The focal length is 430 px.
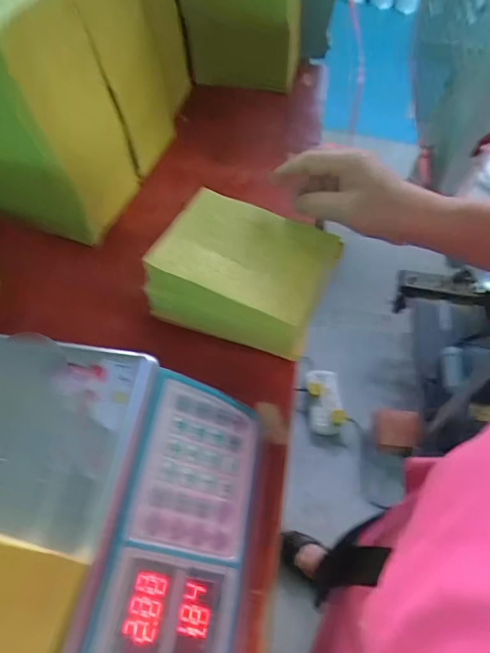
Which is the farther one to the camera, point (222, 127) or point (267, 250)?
point (222, 127)

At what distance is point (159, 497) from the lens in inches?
12.10

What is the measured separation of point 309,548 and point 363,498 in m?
0.23

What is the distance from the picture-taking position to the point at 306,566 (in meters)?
1.09

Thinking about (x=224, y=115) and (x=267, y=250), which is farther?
(x=224, y=115)

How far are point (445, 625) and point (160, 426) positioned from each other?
0.698 ft

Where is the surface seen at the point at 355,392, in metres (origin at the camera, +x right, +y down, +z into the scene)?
(0.350, 0.210, 1.375)

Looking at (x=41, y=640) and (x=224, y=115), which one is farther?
(x=224, y=115)

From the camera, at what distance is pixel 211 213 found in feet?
1.37

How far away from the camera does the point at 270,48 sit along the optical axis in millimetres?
599

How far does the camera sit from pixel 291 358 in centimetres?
43.6

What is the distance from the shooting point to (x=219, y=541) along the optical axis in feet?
1.04

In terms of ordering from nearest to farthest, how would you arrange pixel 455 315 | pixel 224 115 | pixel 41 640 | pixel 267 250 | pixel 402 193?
pixel 41 640 < pixel 402 193 < pixel 267 250 < pixel 224 115 < pixel 455 315

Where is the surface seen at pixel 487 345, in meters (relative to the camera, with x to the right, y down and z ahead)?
(0.594, 0.046, 1.058)

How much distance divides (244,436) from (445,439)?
86.4 centimetres

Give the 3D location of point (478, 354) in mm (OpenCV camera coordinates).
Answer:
(560, 68, 1035)

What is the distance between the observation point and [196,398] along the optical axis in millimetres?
356

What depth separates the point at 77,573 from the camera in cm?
24.4

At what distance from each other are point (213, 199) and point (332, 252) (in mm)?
130

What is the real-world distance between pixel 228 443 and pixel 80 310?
22.9cm

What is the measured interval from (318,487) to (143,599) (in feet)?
3.48

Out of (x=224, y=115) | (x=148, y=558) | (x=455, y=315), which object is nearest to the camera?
(x=148, y=558)

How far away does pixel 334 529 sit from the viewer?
1.21 m
